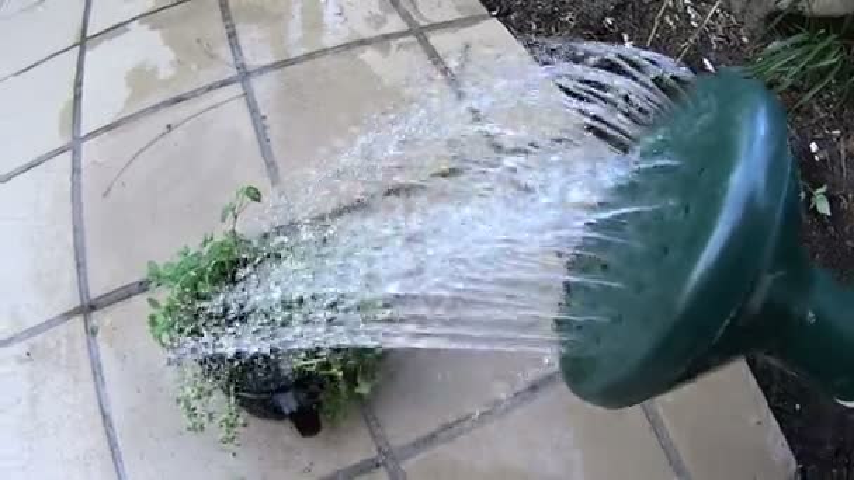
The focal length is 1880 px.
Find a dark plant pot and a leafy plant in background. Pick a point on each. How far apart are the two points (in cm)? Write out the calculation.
Dark plant pot: pixel (271, 390), depth ≈ 242.0 cm
Leafy plant in background: pixel (232, 375), depth ≈ 242.7 cm
Difference across the image ≈ 5.5 cm
Depth difference = 242.7 - 242.0 = 0.7 cm
Total distance = √(difference across the image² + depth difference²) = √(5.5² + 0.7²) = 5.5 cm
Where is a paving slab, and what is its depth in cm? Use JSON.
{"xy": [166, 184], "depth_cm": 270.0}
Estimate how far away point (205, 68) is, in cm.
280.8
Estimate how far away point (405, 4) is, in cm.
286.5
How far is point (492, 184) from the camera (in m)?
2.583
